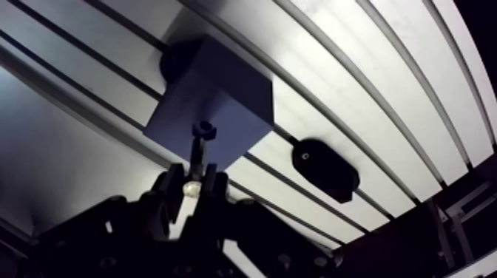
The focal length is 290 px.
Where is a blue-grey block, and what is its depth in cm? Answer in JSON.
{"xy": [220, 91], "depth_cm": 18.8}
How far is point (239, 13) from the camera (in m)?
0.21
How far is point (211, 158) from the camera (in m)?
0.23
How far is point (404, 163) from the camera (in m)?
0.32
